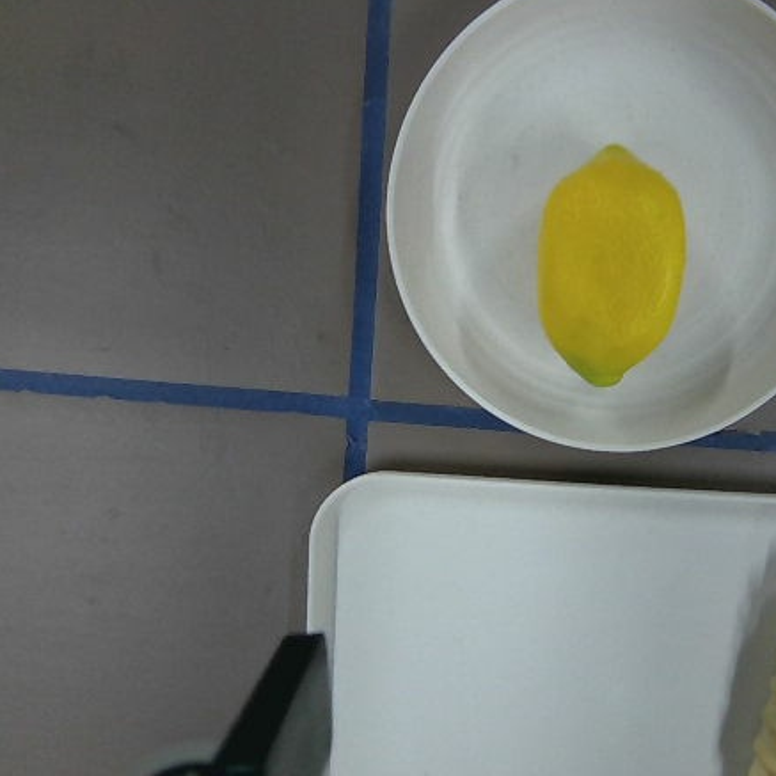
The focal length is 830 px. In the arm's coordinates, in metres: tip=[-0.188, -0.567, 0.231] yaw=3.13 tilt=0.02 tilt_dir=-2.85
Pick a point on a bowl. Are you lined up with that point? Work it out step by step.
Bowl: at (657, 57)
Going straight down, the gripper lands at: (532, 432)
Error right in the picture: about 0.055 m
Error up in the picture: about 0.162 m
Picture right, in the arm's axes = (cos(yaw), sin(yaw)) = (cos(3.13), sin(3.13)) = (-1.000, 0.012)
Picture up, in the arm's axes = (-sin(yaw), cos(yaw)) = (-0.012, -1.000)
Move = error right * picture right + error up * picture up = 0.055 * (-1.000, 0.012) + 0.162 * (-0.012, -1.000) = (-0.057, -0.161) m
Goal = tip + move = (-0.188, -0.567) + (-0.057, -0.161) = (-0.245, -0.728) m
Distance to move = sqrt((-0.057)^2 + (-0.161)^2) = 0.171 m
Lined up (within 0.02 m)? 0.171 >= 0.02, so no
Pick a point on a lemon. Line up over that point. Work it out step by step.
Lemon: at (613, 238)
Going straight down, the gripper lands at: (532, 432)
Error right in the picture: about 0.029 m
Error up in the picture: about 0.085 m
Picture right, in the arm's axes = (cos(yaw), sin(yaw)) = (cos(3.13), sin(3.13)) = (-1.000, 0.012)
Picture up, in the arm's axes = (-sin(yaw), cos(yaw)) = (-0.012, -1.000)
Move = error right * picture right + error up * picture up = 0.029 * (-1.000, 0.012) + 0.085 * (-0.012, -1.000) = (-0.030, -0.085) m
Goal = tip + move = (-0.188, -0.567) + (-0.030, -0.085) = (-0.218, -0.652) m
Distance to move = sqrt((-0.030)^2 + (-0.085)^2) = 0.090 m
Lined up already (within 0.02 m)? 0.090 >= 0.02, so no
